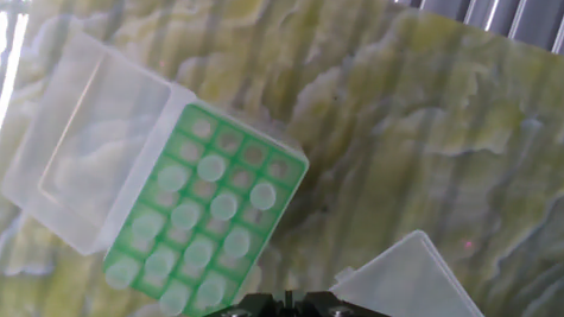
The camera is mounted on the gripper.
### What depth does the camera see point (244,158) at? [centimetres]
33.0 cm

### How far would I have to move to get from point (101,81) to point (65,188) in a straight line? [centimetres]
9.9 cm

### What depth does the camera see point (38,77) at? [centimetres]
46.4 cm

